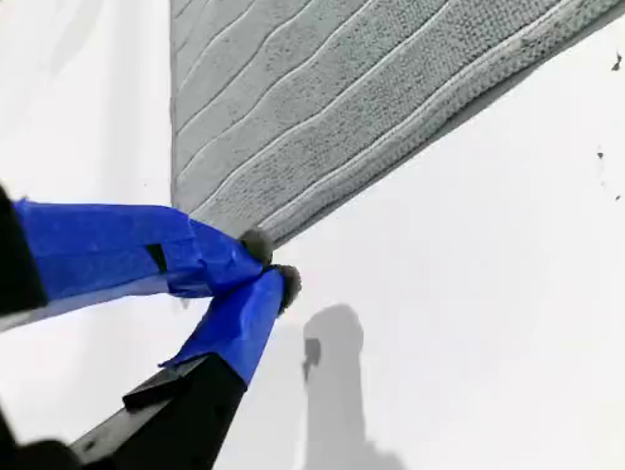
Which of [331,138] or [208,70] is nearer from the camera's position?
[331,138]

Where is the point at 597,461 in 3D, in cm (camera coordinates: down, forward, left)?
(4.2, 10.5, -5.2)

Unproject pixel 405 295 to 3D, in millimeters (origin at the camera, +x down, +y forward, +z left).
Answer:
(15, 145, -24)

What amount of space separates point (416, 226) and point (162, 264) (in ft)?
0.240

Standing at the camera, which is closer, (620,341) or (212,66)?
(620,341)

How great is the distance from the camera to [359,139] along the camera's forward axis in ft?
0.558

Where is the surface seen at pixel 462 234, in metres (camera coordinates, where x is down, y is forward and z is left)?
(0.000, 0.137, -0.036)

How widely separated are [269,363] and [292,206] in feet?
0.161

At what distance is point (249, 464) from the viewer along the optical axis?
0.169 m

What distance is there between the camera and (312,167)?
7.11 inches

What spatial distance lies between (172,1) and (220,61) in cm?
8.4

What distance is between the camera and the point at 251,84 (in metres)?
0.220

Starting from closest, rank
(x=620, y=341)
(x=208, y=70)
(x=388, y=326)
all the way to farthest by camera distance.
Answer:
1. (x=620, y=341)
2. (x=388, y=326)
3. (x=208, y=70)

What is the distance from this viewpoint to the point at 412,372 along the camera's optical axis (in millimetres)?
138

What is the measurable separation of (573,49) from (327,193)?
77 mm

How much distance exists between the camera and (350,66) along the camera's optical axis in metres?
0.181

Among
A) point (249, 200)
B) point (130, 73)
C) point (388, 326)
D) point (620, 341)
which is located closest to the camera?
point (620, 341)

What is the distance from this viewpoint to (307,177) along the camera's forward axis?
0.594 feet

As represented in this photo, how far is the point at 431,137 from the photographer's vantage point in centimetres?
15.2

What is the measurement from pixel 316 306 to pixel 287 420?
3.3cm

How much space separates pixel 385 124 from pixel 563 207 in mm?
60

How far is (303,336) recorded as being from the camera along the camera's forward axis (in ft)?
0.547

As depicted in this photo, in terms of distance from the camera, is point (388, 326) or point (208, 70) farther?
point (208, 70)
